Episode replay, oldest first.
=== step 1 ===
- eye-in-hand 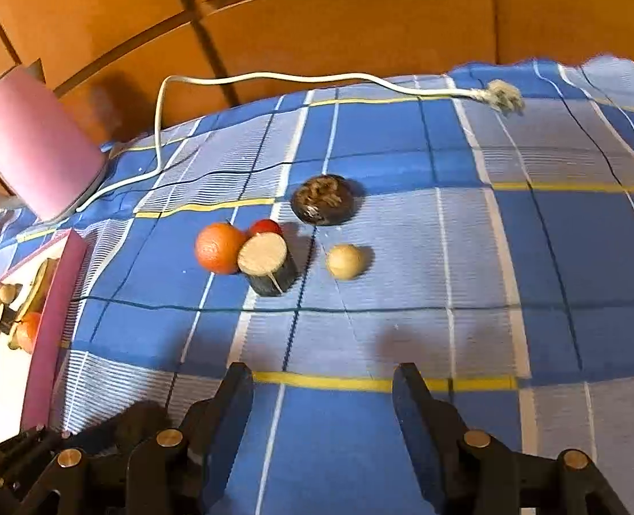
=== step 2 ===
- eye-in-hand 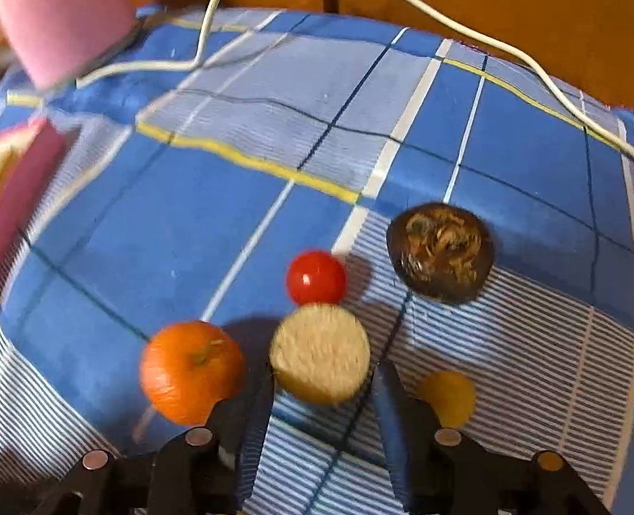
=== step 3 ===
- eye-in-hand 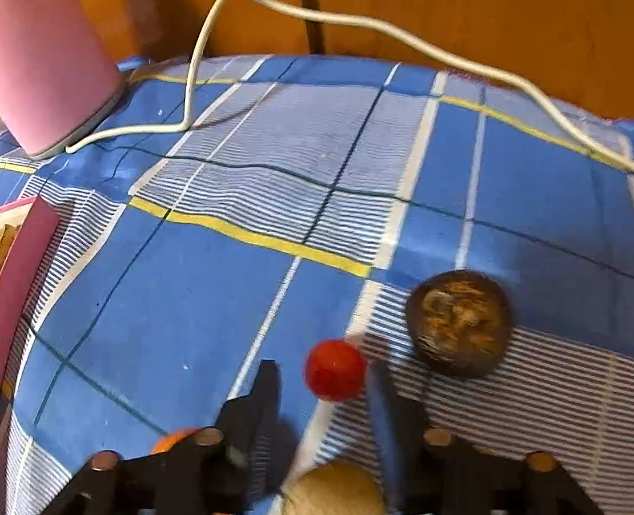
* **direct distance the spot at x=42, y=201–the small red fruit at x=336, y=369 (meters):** 0.239
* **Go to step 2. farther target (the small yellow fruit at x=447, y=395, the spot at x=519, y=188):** spot at x=519, y=188
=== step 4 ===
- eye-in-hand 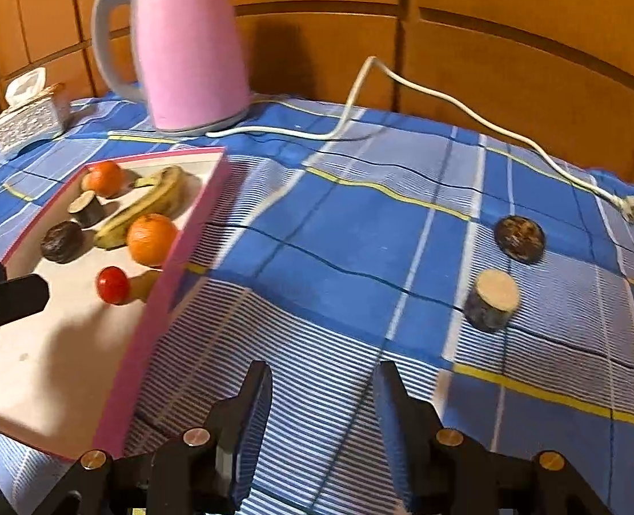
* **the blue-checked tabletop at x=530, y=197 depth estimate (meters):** 0.323
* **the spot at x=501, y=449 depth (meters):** 0.150
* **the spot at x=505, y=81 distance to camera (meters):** 0.387
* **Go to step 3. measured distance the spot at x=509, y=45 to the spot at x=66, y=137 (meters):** 0.425
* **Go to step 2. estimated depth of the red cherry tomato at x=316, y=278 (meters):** 0.133
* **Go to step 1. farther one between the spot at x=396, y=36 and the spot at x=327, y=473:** spot at x=396, y=36
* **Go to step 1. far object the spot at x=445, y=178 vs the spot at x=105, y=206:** spot at x=105, y=206
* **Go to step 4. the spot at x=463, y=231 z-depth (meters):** 0.283
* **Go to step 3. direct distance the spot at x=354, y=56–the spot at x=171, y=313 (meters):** 0.269
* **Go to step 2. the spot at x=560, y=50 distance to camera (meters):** 0.222
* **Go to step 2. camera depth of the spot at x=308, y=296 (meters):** 0.134
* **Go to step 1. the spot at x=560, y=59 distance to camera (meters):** 0.330
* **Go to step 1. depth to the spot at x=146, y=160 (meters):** 0.430
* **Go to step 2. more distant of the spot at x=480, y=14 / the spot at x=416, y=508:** spot at x=480, y=14
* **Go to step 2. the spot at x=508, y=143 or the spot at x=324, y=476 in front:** spot at x=324, y=476
